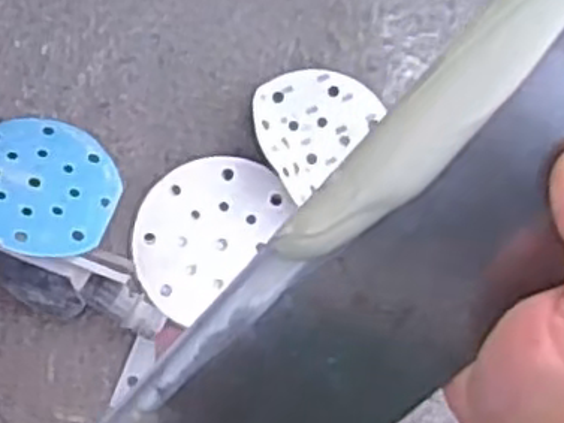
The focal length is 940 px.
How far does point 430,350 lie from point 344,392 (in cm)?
3.9

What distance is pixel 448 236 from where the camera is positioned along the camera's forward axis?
350 mm

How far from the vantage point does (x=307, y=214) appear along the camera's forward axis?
1.132 feet

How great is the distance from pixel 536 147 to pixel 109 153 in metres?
0.50

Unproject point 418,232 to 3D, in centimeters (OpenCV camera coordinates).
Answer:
(4.8, 0.8, 34.9)

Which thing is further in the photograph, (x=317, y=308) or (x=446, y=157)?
(x=317, y=308)

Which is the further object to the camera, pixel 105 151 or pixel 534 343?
pixel 105 151

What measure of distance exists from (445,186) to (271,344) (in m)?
0.09

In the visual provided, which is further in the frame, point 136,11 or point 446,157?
point 136,11

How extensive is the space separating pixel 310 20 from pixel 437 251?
49.9 cm

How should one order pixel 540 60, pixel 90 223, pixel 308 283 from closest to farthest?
pixel 540 60 → pixel 308 283 → pixel 90 223

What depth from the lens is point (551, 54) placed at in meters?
0.32

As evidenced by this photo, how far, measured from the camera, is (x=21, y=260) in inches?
27.40

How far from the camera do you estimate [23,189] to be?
2.333 ft

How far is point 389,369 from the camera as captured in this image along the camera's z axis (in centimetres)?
37.7

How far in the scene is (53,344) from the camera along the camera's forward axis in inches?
29.88

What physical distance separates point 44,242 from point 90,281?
0.180ft

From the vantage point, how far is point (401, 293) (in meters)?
0.36

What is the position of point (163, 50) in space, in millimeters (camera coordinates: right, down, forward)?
(-99, -136, 789)

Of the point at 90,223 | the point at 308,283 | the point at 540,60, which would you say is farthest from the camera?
the point at 90,223

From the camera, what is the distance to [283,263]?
1.187ft

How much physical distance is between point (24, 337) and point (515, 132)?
0.53 m

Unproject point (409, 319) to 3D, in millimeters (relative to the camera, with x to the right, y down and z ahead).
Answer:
(47, 41, 366)
